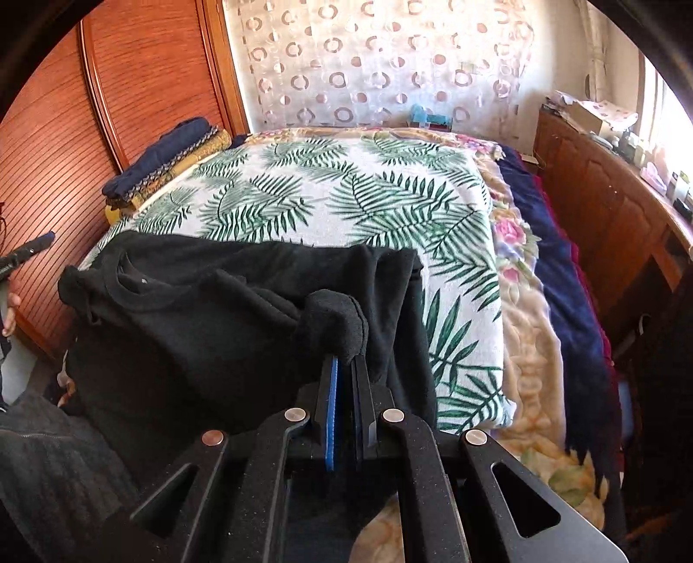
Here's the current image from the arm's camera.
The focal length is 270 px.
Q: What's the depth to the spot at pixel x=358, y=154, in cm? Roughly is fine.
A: 37 cm
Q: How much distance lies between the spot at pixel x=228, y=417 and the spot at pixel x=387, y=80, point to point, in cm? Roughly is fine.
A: 210 cm
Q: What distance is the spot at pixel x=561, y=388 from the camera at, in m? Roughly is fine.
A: 0.36 m
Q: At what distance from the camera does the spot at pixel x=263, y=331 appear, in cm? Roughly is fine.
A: 16 cm
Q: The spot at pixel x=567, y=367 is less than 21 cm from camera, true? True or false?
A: False
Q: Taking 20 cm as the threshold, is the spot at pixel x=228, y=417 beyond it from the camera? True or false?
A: False
